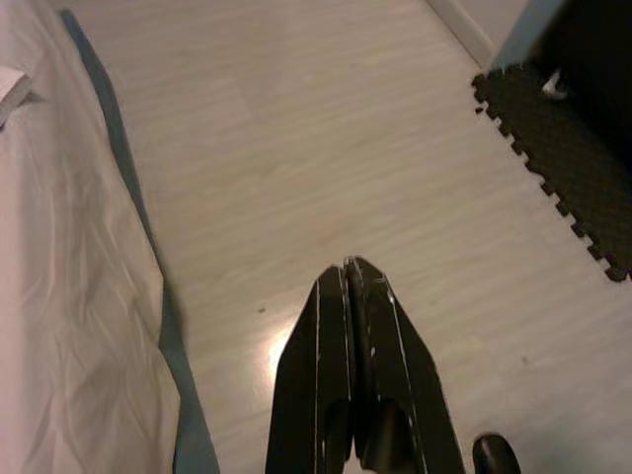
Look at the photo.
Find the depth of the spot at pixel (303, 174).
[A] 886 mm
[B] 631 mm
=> A
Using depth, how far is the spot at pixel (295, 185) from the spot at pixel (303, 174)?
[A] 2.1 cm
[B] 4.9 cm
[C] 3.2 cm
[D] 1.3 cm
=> C
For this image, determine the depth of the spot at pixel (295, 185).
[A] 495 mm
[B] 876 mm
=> B
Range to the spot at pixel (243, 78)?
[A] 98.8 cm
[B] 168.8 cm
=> A
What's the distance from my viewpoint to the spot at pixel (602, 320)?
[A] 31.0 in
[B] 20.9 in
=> A
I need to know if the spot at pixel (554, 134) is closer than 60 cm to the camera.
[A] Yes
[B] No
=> B
